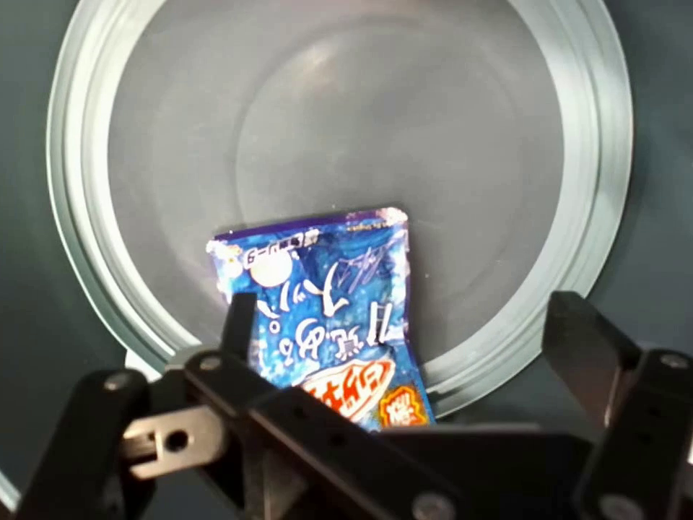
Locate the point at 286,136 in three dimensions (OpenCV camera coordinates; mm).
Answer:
(-26, -53, 224)

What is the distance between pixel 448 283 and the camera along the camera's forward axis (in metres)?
0.221

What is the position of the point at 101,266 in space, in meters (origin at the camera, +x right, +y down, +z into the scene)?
(-0.109, 0.003, 0.228)

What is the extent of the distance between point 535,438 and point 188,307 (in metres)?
0.173

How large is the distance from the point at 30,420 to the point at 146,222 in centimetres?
9.1

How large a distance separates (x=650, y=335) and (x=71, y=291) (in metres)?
0.224

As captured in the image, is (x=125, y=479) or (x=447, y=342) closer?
(x=125, y=479)

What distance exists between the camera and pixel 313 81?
0.714 ft

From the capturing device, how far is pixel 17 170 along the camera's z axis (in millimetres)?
199

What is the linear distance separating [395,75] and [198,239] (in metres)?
0.109

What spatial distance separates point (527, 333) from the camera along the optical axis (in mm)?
215

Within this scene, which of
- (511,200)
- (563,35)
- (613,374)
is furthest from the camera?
(511,200)

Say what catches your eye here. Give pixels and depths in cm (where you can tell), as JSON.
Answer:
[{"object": "pale ring", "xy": [599, 145]}, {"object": "blue sachet", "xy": [339, 303], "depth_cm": 21.1}]

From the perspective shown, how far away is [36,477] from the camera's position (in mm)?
80

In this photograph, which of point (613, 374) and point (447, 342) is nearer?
point (613, 374)

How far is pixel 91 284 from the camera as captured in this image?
227mm

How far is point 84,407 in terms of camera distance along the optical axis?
0.315 feet

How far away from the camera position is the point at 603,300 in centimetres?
20.2
